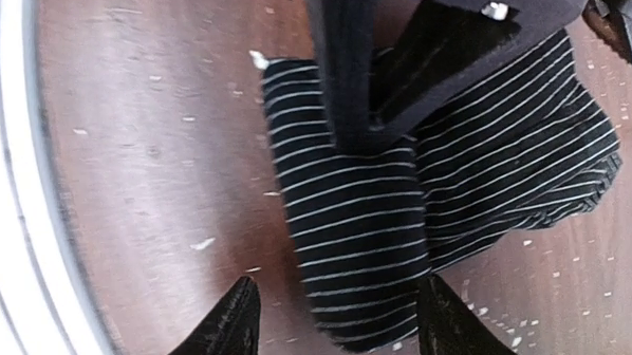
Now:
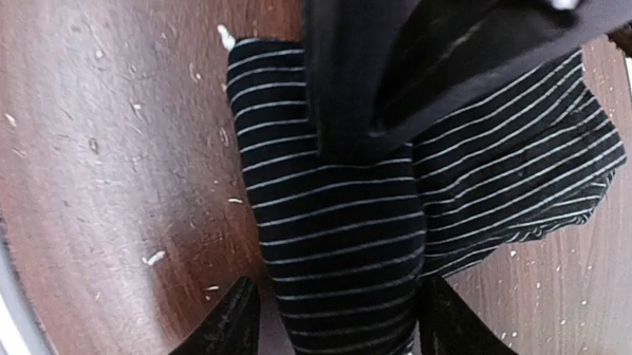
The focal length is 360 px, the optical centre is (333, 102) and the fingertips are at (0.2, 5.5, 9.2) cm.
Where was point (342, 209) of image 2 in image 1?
[350, 188]
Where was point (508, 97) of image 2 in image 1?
[503, 95]
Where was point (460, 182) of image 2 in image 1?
[461, 170]
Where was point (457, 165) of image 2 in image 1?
[459, 156]
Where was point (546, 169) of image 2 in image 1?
[541, 157]
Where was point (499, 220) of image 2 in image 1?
[499, 204]
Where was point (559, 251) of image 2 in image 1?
[576, 242]
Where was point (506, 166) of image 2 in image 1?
[503, 156]
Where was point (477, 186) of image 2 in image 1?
[478, 175]
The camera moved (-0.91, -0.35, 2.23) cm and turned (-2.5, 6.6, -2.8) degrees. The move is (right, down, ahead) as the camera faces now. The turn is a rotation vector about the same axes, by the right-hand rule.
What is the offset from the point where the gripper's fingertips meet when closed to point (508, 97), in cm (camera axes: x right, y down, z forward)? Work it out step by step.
Same point in image 1: (503, 95)
Lens distortion: noticeable, but triangulation still works here
Corrected for the turn = (503, 95) rotated by (2.5, -6.6, 2.8) degrees = (455, 87)
Parallax in x = 455 - 508 = -53 px
Pixels from centre = 455 - 333 = 122 px
Depth = (focal length * move right - pixels from centre * move ahead) / parallax = (360 * (-0.91) - 122 * 2.23) / (-53) = (-327.6 - 272.06) / (-53) = -599.66 / (-53) = 11.3 cm
Right of the camera: about 6.0 cm
Down from the camera: about -0.1 cm
Offset = (right, down, depth) - fingertips = (6.0, -0.1, 11.3) - (0.2, 5.5, 9.2) = (5.8, -5.6, 2.1) cm
Is that point where the fingertips would close? no
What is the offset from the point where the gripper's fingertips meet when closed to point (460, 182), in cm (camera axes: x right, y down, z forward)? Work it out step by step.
Same point in image 1: (461, 170)
Lens distortion: small
Corrected for the turn = (461, 170) rotated by (2.5, -6.6, 2.8) degrees = (412, 157)
Parallax in x = 412 - 460 = -48 px
Pixels from centre = 412 - 333 = 79 px
Depth = (focal length * move right - pixels from centre * move ahead) / parallax = (360 * (-0.91) - 79 * 2.23) / (-48) = (-327.6 - 176.17) / (-48) = -503.77 / (-48) = 10.5 cm
Right of the camera: about 3.9 cm
Down from the camera: about 2.5 cm
Offset = (right, down, depth) - fingertips = (3.9, 2.5, 10.5) - (0.2, 5.5, 9.2) = (3.7, -3.0, 1.3) cm
Is that point where the fingertips would close? no
